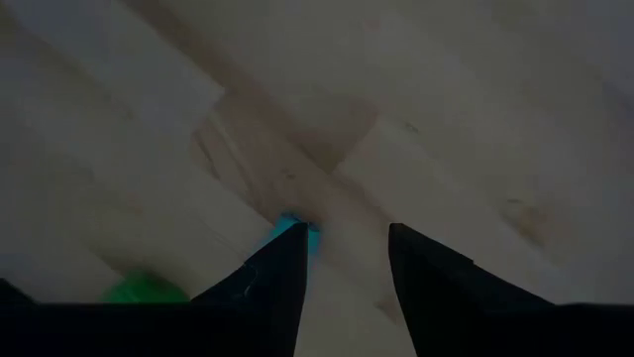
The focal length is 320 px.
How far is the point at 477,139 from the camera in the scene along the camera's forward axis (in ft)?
0.603

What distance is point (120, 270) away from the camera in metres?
0.210

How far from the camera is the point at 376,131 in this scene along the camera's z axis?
0.610 feet

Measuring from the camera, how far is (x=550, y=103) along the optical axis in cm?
17.8

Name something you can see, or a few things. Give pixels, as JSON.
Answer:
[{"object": "cyan block", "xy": [284, 225]}]

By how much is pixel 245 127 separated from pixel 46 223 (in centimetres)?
14.9

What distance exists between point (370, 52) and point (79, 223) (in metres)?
0.211

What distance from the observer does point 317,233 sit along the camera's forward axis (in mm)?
194

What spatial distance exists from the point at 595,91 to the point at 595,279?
4.40 inches

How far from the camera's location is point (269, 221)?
0.653 feet

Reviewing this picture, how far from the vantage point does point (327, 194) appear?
194 mm

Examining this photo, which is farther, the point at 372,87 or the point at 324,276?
the point at 324,276

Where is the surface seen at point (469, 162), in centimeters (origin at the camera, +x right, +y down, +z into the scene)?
(8.6, -1.0, 18.6)

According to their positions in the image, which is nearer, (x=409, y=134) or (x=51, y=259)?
(x=409, y=134)

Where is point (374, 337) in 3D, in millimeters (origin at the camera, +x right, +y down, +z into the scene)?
(36, 103, 208)

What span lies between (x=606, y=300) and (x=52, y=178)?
1.166ft

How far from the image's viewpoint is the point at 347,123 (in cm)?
18.6
